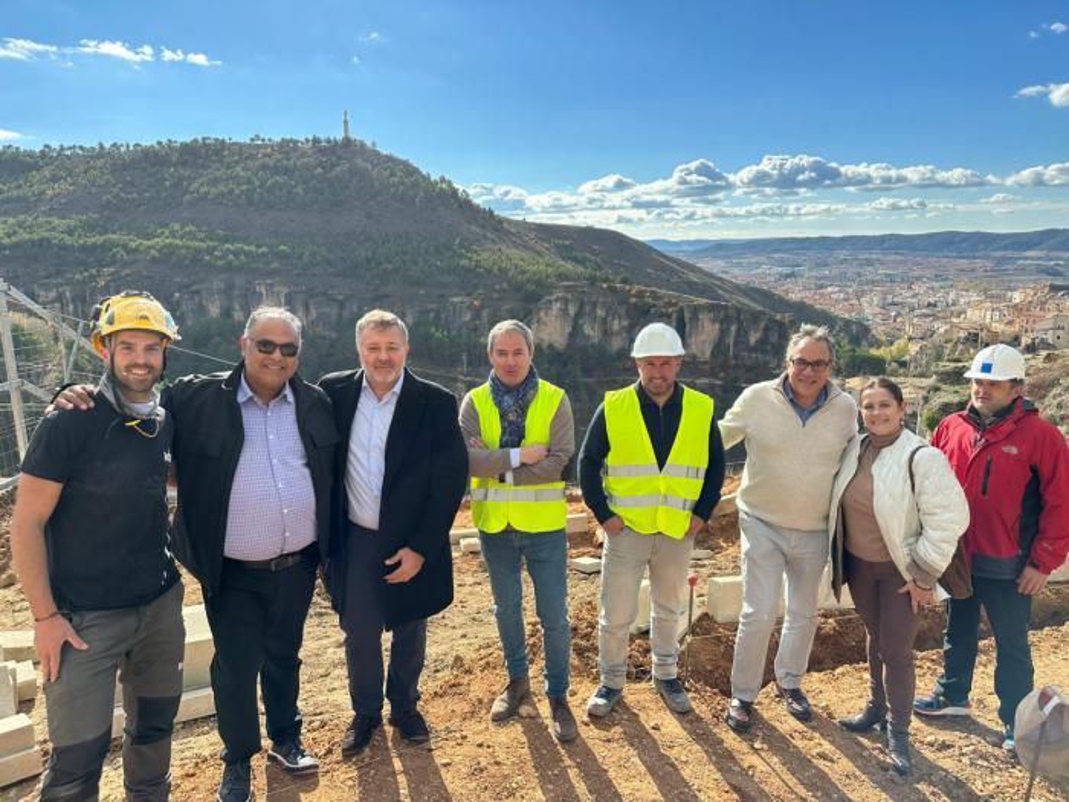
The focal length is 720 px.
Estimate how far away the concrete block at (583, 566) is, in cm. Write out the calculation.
Edge pixels: (568, 565), (601, 565)
Real size ≈ 34.6 cm
Size in pixels = 601 - 568 = 33 px
Depth = focal length · real size / size in pixels = 720 · 34.6 / 33 = 754.9 cm
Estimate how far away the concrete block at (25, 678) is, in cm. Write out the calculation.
Edge pixels: (23, 661), (30, 700)
Real size ≈ 27.4 cm
Size in pixels = √((30 - 23)² + (700 - 661)²) = 40 px
Depth = focal length · real size / size in pixels = 720 · 27.4 / 40 = 493.2 cm
